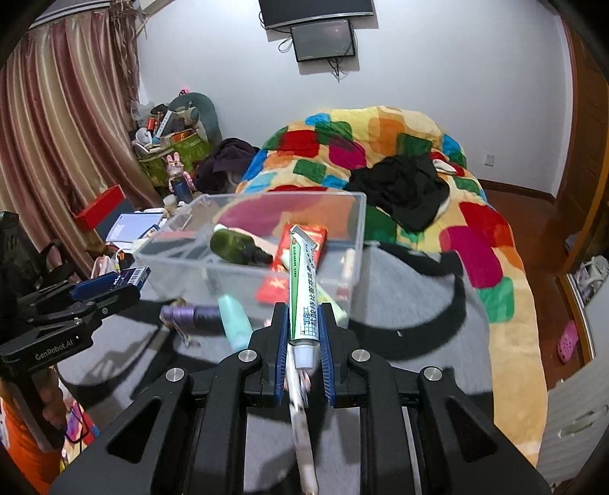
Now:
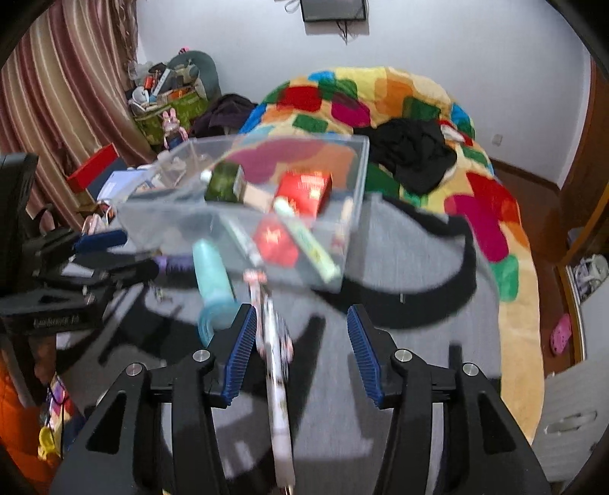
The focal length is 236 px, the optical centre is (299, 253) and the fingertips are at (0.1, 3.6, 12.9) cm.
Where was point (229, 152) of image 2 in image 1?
[235, 202]
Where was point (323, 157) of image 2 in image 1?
[323, 207]
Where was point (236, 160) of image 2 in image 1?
[242, 212]
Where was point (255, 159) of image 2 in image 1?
[260, 210]
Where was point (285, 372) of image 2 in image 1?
[305, 400]
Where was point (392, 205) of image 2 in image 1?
[387, 252]
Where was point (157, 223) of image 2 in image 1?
[177, 275]
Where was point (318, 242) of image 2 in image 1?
[325, 290]
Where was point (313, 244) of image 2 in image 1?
[321, 292]
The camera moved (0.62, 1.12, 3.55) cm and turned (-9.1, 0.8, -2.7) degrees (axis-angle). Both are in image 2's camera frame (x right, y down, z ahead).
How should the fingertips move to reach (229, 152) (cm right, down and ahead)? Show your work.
In image 1: (235, 202)
Lens distortion: too large to triangulate
Depth by eye ~ 29.3 cm
Right of the camera ~ -9.5 cm
Down from the camera ~ -13.7 cm
Offset = (right, down, depth) - fingertips = (-9.5, -13.7, 29.3) - (0.1, 3.6, 12.9) = (-9.6, -17.3, 16.4) cm
Is that point where the fingertips would close? no
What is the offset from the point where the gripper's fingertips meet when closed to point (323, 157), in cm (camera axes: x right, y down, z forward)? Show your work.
In image 1: (323, 207)
Lens distortion: too large to triangulate
Depth by eye ~ 26.3 cm
Right of the camera ~ 2.9 cm
Down from the camera ~ -11.4 cm
Offset = (right, down, depth) - fingertips = (2.9, -11.4, 26.3) - (0.1, 3.6, 12.9) = (2.8, -15.0, 13.4) cm
Is that point where the fingertips would close? no
